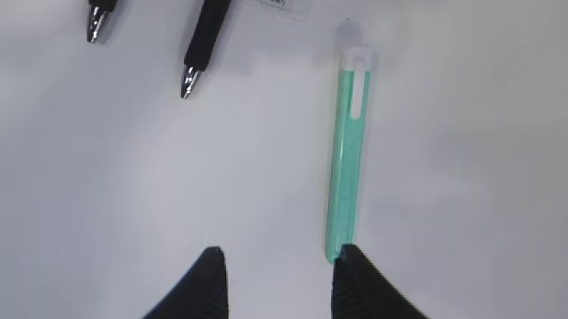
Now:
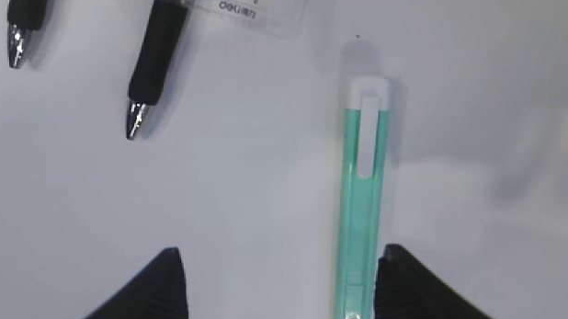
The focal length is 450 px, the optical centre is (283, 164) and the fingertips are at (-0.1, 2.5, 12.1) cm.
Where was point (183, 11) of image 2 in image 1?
out of view
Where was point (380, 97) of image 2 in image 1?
[366, 61]
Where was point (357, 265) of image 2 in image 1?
[346, 185]
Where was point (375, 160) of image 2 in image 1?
[362, 106]
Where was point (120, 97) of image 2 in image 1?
[175, 65]
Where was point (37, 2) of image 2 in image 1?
out of view
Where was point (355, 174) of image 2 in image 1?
[348, 116]
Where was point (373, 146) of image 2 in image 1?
[361, 96]
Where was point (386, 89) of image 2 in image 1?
[370, 55]
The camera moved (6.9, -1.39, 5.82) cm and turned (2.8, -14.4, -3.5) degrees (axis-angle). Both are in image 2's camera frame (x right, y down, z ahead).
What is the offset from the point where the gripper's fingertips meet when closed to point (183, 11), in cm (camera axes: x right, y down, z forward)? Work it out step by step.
Same point in image 1: out of view, so can't triangulate
Estimated depth ≈ 15.8 cm
Right of the camera = (x - centre x) * depth / focal length = (183 - 283) * 15.8 / 450 = -3.5 cm
Down from the camera = (y - centre y) * depth / focal length = (11 - 164) * 15.8 / 450 = -5.4 cm
Offset = (right, down, depth) - fingertips = (-3.5, -5.4, 15.8) - (-0.1, 2.5, 12.1) = (-3.4, -7.9, 3.7) cm
Would closing now pinch that exact spot? no
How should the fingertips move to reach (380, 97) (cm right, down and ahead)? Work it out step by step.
Same point in image 1: (366, 61)
Lens distortion: small
Without the rotation = (366, 61) rotated by (-2.8, 14.4, 3.5) degrees = (496, 86)
Parallax in x = 496 - 380 = 116 px
Pixels from centre = 496 - 283 = 213 px
Depth = (focal length * move right - pixels from centre * move ahead) / parallax = (450 * 6.9 - 213 * 5.82) / 116 = (3105 - 1239.66) / 116 = 1865.34 / 116 = 16.1 cm
Right of the camera = (x - centre x) * depth / focal length = (380 - 283) * 16.1 / 450 = 3.5 cm
Down from the camera = (y - centre y) * depth / focal length = (97 - 164) * 16.1 / 450 = -2.4 cm
Offset = (right, down, depth) - fingertips = (3.5, -2.4, 16.1) - (-0.1, 2.5, 12.1) = (3.6, -4.9, 4.0) cm
Would closing now pinch that exact spot? no
